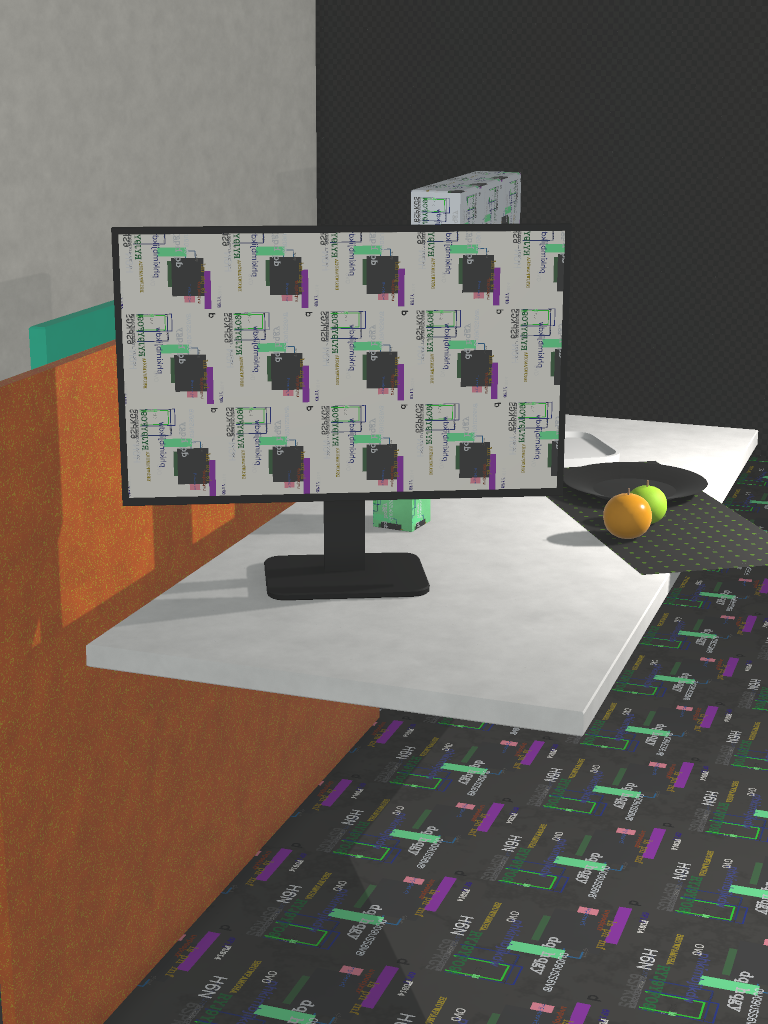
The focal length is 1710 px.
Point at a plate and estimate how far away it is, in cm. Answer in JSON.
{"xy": [633, 476], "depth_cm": 286.8}
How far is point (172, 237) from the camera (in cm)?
220.8
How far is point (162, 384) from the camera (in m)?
2.26
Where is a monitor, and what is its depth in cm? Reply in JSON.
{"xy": [341, 376], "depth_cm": 228.1}
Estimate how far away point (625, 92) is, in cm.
575.3
